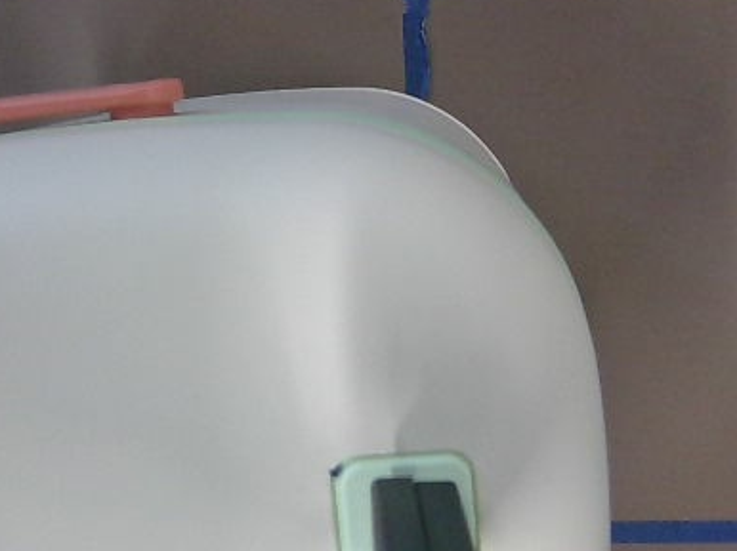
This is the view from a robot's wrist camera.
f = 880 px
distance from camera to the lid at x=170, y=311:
0.165 m
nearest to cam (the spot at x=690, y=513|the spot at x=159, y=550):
The spot at x=159, y=550
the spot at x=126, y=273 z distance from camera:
0.165 m
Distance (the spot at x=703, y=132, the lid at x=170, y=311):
0.229 m
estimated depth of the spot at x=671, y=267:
0.334 m
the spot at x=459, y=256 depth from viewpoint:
0.167 m
